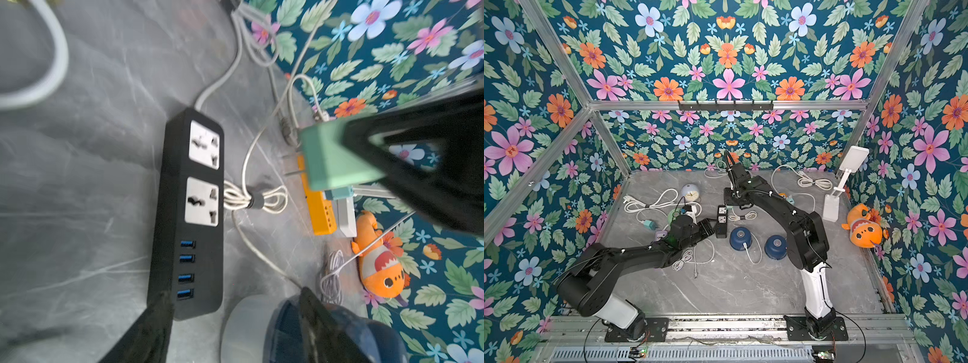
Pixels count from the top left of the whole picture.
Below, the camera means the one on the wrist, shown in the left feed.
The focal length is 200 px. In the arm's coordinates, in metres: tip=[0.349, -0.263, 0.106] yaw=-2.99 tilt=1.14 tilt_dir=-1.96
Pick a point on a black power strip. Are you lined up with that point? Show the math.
Black power strip: pixel (189, 171)
Spot straight below the gripper: (150, 291)
Error right in the image ≈ 0.002 m
Error up in the image ≈ 0.083 m
Image right, in the arm's axes = (cos(yaw), sin(yaw)) = (cos(-2.99), sin(-2.99)) = (-0.989, -0.151)
Image up, in the arm's axes = (-sin(yaw), cos(yaw)) = (0.151, -0.989)
Move = error right × image right + error up × image up = 0.002 × (-0.989, -0.151) + 0.083 × (0.151, -0.989) = (0.011, -0.082) m
New position = tip + move = (0.349, -0.263) + (0.011, -0.082) = (0.360, -0.345) m
Distance to move = √(0.011² + (-0.082)²) = 0.083 m
Lined up (within 0.02 m)? 0.083 ≥ 0.02, so no
